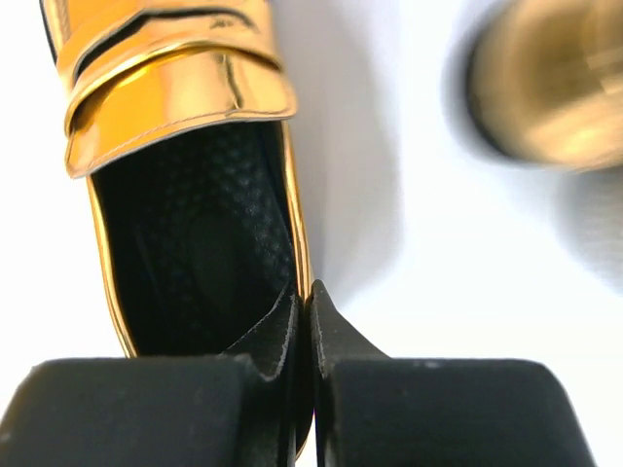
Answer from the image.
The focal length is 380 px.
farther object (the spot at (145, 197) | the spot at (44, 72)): The spot at (44, 72).
